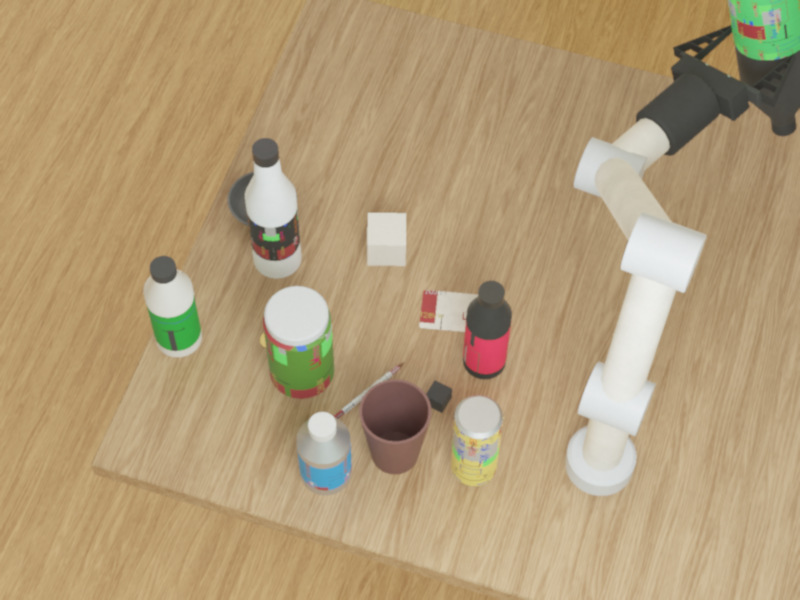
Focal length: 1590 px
how far between the bottle at (487,332) and the cup at (395,421)
(Unit: feet) Just the number. -> 0.5
Please tell me the depth of the cube at (386,239) as seen from the camera. (Unit: feet) Just the number. -> 6.4
Report the point-to-point distance between pixel (40,563) and the cube at (386,239). (Unit: feet) Just the number. -> 3.3
please estimate depth for the can at (476,440)
(Unit: feet) Just the number. -> 5.7
What's the z-distance of the bottle at (487,332) from the camera? (Unit: feet) Just the number. -> 5.9
Does the cup at (395,421) lie beyond 8 feet of the camera? Return a boolean. -> False
